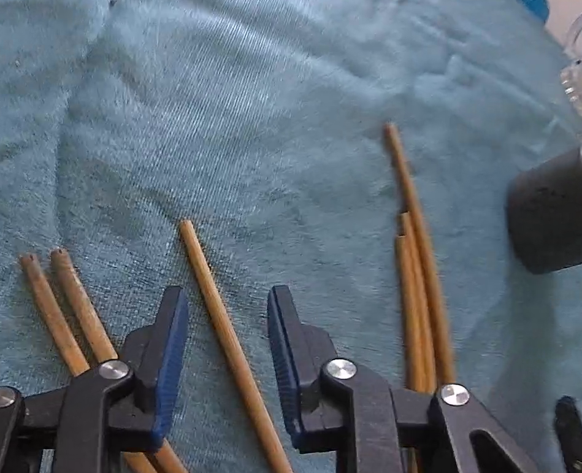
Give me the depth of the spot at (284, 138). Give it in m. A rough figure will do. Tell me briefly. Answer: It's about 0.17 meters away.
Which is the more faraway one, the spot at (103, 70) or the spot at (479, 159)? Tell me briefly. Answer: That's the spot at (479, 159).
The spot at (317, 177) is how far from the spot at (479, 159)? Give it in m. A rough figure will do. Tell me briefly. Answer: Just about 0.13 meters.
Could you estimate how far the spot at (317, 177) is from the camera? Give it in m. A rough figure will do. Tell me briefly. Answer: The spot at (317, 177) sits about 0.17 meters away.
Find the depth of the spot at (142, 470). Give it in m. A rough figure will do. Tell me briefly. Answer: The spot at (142, 470) sits about 0.11 meters away.
Give the 3D distance separating the spot at (71, 419) and the spot at (103, 70). Give it in m. A rough figure will do. Tell me briefly. Answer: 0.15 meters or so.
Tell me if the spot at (551, 197) is beyond 0.5 meters from the camera. (yes/no) Answer: No
Find the depth of the spot at (71, 419). Give it in m. A rough figure will do. Tell me briefly. Answer: Looks like 0.06 meters.
